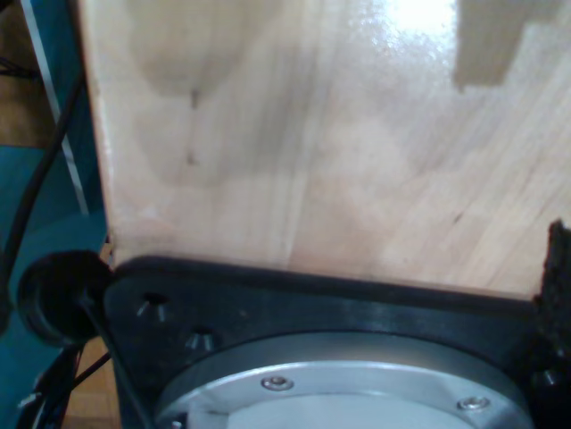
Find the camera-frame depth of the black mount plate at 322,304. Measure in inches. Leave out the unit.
5.0

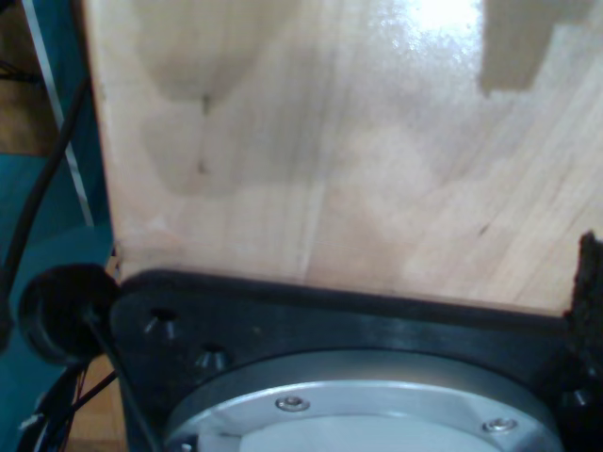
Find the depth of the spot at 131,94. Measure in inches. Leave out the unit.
3.8

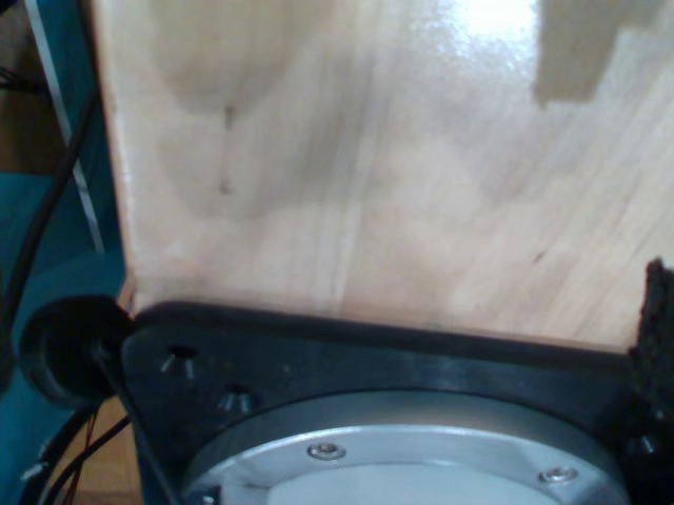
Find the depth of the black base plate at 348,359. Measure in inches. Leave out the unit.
5.1

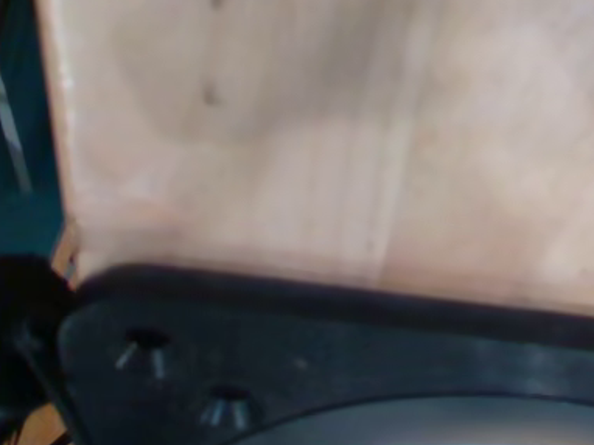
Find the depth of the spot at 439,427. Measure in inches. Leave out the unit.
5.3

